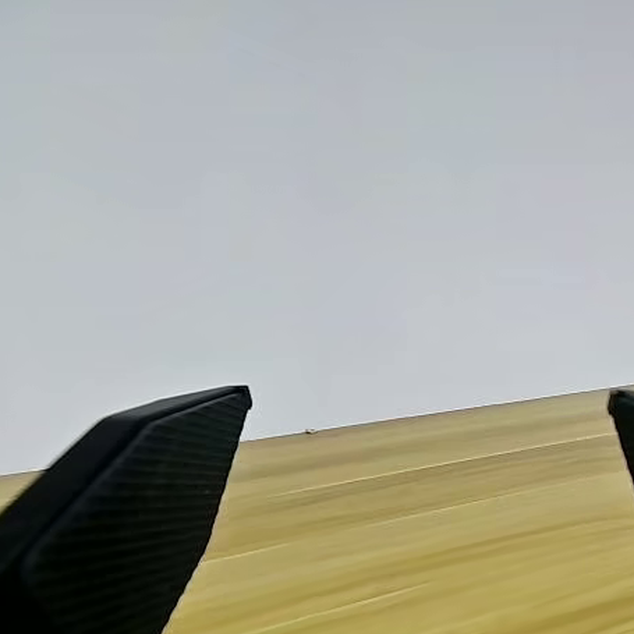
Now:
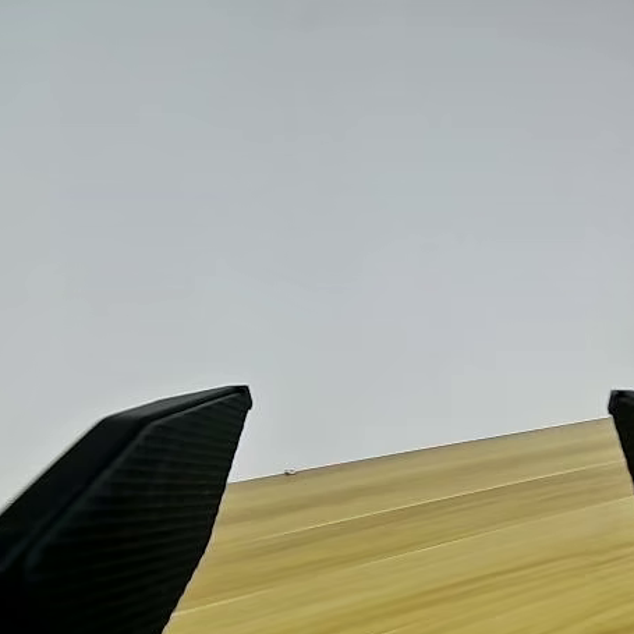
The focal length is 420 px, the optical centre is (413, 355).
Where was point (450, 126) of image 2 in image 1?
[480, 67]
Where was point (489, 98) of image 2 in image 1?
[524, 36]
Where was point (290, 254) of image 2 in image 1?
[309, 207]
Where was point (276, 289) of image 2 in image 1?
[295, 244]
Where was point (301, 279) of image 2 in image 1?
[321, 234]
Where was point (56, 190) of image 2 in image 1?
[68, 135]
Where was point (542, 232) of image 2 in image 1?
[575, 186]
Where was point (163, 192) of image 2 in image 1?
[178, 138]
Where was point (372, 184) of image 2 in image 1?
[396, 132]
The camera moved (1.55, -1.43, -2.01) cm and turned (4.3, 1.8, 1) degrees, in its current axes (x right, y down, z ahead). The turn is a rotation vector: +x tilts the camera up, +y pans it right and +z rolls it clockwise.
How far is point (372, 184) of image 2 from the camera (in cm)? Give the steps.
Same point in image 1: (396, 132)
Lens distortion: small
With the camera's turn undone = (396, 132) rotated by (-4.3, -1.8, -1) degrees = (380, 171)
Parallax in y = 171 − 184 = -13 px
Pixels from centre = 171 − 355 = -184 px
Depth = (focal length × move down − pixels from centre × move ahead) / parallax = (420 × (-1.43) − (-184) × (-2.01)) / (-13) = (-600.6 − 369.84) / (-13) = -970.44 / (-13) = 74.6 cm
